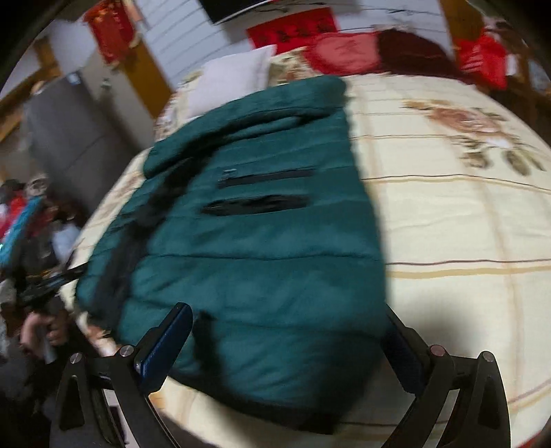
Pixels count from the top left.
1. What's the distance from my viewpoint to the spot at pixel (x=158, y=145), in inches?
About 14.8 in from the camera.
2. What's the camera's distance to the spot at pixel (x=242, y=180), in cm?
The spot at pixel (x=242, y=180) sits about 21.7 cm away.
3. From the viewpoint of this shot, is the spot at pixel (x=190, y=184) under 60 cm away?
Yes
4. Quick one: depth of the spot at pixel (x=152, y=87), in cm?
102.3 cm from the camera.
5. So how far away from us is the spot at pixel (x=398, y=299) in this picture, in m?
It's roughly 0.108 m from the lens.
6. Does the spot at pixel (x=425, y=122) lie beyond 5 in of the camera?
Yes
